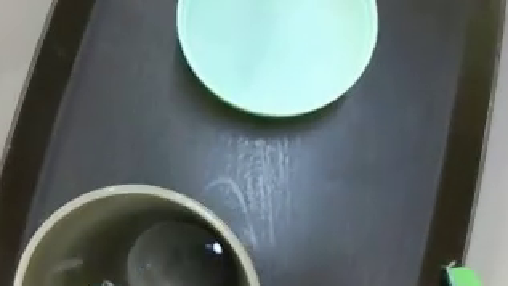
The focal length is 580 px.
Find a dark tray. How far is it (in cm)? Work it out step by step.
Location: (346, 198)
Edges: (25, 88), (473, 198)
Size in pixels = sqrt((473 - 25)^2 + (198 - 88)^2) = 461 px
Physical size: about 28.3 cm
Depth = focal length * physical size / size in pixels = 580 * 28.3 / 461 = 35.6 cm
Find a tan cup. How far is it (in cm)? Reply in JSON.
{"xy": [180, 267], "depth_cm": 33.8}
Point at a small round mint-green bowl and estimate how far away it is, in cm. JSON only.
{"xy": [276, 2], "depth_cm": 33.5}
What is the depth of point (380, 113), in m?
0.370
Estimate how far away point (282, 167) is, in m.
0.358
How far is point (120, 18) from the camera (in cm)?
37.4
